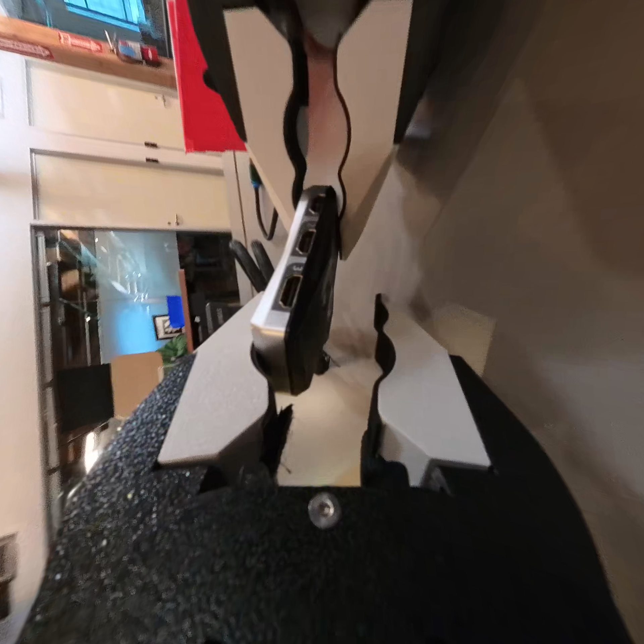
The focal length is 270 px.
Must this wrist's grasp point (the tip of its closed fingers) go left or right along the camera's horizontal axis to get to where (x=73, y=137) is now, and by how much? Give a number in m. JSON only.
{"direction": "left", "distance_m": 3.170}

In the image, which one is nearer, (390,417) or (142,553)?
(142,553)

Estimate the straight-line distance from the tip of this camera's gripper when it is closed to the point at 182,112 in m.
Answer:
0.299

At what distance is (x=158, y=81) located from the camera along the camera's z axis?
2.766 metres

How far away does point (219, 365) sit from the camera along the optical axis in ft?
0.285

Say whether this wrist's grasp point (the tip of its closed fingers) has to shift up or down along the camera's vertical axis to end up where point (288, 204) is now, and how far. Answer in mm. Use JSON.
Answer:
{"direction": "up", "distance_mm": 45}

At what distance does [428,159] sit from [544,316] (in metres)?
0.094

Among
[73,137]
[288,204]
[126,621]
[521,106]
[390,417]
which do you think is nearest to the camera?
[126,621]

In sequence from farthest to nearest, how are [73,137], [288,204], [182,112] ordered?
[73,137], [182,112], [288,204]

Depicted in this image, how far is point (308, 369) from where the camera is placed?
0.101m

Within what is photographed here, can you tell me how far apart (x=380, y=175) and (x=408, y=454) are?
114 mm

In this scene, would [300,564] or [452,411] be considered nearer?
[300,564]

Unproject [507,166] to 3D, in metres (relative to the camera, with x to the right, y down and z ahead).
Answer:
(0.072, -0.060, 0.105)

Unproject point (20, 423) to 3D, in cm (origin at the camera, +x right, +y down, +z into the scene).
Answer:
(-317.6, 106.7, 285.0)

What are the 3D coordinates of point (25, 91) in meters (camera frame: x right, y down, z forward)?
(-3.627, -2.823, 3.307)

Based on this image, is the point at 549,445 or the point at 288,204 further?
the point at 288,204

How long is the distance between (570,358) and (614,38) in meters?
0.094

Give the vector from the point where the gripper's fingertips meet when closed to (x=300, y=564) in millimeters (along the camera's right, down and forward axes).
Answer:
(-4, 54, -109)

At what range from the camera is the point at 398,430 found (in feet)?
0.221

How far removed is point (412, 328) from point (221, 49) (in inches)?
5.21

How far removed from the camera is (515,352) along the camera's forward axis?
0.109 m

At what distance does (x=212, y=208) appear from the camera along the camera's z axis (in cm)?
409.1

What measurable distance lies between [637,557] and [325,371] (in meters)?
0.213

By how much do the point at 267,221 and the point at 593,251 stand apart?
0.390 m

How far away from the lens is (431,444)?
0.213ft

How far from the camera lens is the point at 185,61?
247 millimetres

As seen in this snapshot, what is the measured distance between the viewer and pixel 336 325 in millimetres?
245
